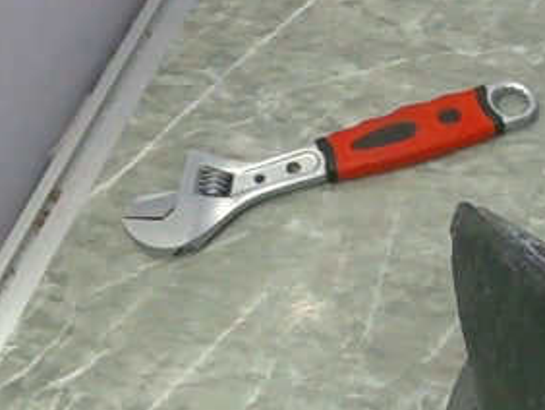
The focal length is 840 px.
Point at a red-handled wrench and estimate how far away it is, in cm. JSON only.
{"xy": [174, 221], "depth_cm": 48.7}
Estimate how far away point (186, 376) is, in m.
0.448
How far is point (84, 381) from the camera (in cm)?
45.4
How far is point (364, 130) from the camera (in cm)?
49.8
